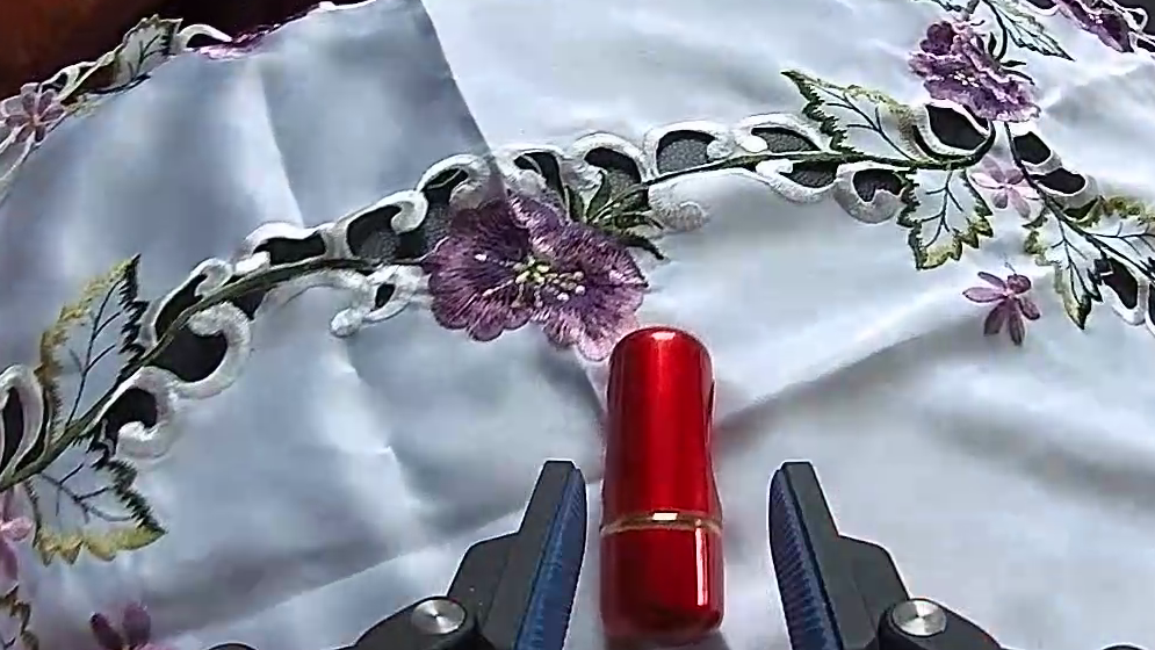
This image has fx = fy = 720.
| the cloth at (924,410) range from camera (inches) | 7.5 |
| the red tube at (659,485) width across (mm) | 25 |
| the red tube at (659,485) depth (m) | 0.146 |
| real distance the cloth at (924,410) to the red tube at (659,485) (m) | 0.086 |
